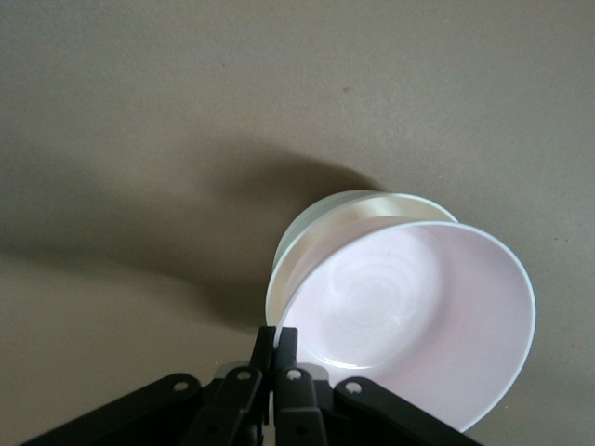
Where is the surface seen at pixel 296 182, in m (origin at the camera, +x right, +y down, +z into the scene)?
(-0.002, -0.025, 0.202)

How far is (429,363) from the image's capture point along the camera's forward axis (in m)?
0.188

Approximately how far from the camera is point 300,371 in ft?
0.409

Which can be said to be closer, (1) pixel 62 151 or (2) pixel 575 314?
(1) pixel 62 151

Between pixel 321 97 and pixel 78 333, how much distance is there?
7.59 inches

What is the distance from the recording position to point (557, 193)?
0.236 m

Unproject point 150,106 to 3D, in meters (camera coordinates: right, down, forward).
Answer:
(-0.073, -0.059, 0.175)

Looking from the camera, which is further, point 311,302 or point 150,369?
point 150,369

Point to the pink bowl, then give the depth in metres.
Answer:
(418,307), 0.198 metres

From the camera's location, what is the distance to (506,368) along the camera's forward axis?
16.1 centimetres

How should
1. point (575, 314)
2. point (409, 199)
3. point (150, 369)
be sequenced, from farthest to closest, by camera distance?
point (575, 314) > point (150, 369) > point (409, 199)

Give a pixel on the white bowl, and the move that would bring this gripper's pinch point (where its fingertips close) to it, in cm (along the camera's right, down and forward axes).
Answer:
[321, 233], offset (2.1, -5.9, 1.3)

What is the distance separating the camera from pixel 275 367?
13.0 cm

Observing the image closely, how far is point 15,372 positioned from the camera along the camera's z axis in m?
0.209

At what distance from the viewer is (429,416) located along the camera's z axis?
0.099 metres

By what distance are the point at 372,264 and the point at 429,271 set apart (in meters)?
0.031

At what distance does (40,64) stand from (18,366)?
168mm

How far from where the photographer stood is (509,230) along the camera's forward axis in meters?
0.240

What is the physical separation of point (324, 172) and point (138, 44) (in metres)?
0.110
